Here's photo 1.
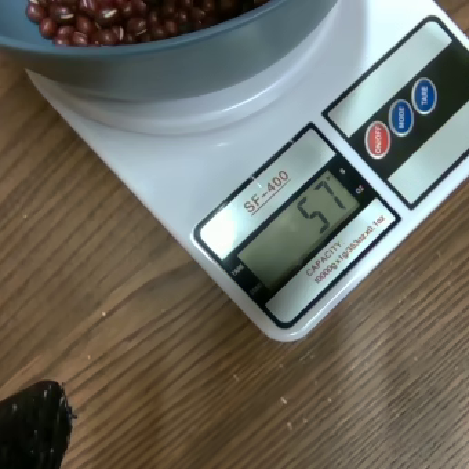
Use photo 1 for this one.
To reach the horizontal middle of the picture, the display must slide left.
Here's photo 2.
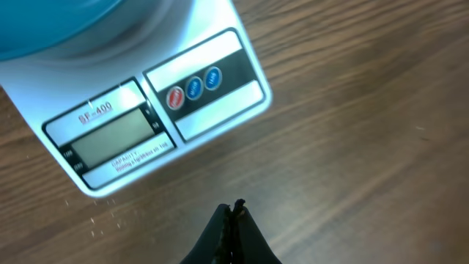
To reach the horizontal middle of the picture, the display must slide right.
